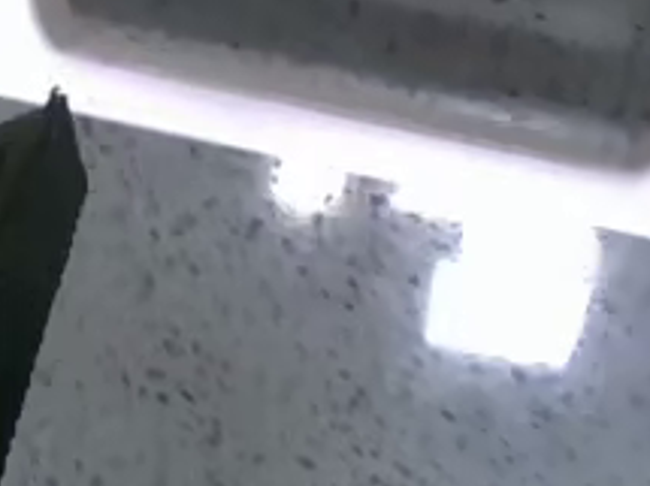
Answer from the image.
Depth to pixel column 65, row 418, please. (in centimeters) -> 25.6 cm or so.
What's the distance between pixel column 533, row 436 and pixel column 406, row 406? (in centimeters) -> roughly 3.1 cm
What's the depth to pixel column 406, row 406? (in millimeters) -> Estimated at 240 mm.
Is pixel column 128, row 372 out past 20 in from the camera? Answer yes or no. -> No.
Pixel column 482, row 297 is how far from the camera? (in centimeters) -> About 22.5 cm from the camera.
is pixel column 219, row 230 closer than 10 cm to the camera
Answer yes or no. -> No.
